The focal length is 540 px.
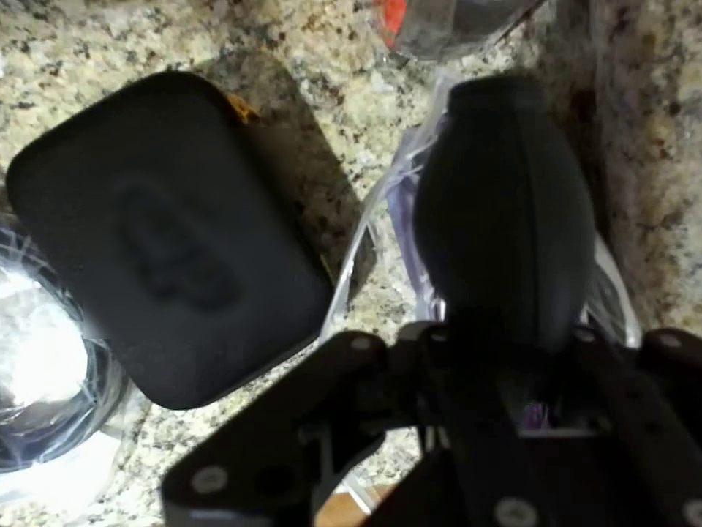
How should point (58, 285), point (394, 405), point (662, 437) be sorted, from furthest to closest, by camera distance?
1. point (58, 285)
2. point (394, 405)
3. point (662, 437)

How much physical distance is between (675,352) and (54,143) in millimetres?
229

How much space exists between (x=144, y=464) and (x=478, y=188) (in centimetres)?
26.1

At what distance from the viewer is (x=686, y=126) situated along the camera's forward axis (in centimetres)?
16.8

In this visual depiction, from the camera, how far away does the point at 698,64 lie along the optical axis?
165 mm

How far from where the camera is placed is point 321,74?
274mm

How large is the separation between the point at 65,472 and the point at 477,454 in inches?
11.38

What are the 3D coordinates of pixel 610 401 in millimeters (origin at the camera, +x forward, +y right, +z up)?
(94, 47, -25)

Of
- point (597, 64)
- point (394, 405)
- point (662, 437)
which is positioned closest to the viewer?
point (662, 437)

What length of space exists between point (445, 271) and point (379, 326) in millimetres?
168

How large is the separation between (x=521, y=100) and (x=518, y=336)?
5.6cm

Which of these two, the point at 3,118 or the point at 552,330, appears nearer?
the point at 552,330

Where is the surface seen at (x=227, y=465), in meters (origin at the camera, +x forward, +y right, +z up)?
(0.087, -0.020, -0.032)

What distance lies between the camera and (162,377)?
23.5 cm

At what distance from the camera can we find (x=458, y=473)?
0.244ft

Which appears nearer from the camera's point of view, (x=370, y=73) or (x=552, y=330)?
(x=552, y=330)

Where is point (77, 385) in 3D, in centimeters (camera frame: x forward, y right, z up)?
(28.6, -14.0, -6.3)

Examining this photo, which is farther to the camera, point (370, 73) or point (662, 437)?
point (370, 73)

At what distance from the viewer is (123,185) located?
0.730 ft

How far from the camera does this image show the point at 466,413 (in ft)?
0.30

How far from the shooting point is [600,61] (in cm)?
18.3

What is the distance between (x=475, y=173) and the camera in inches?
4.95

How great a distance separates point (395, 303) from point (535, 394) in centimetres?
16.9
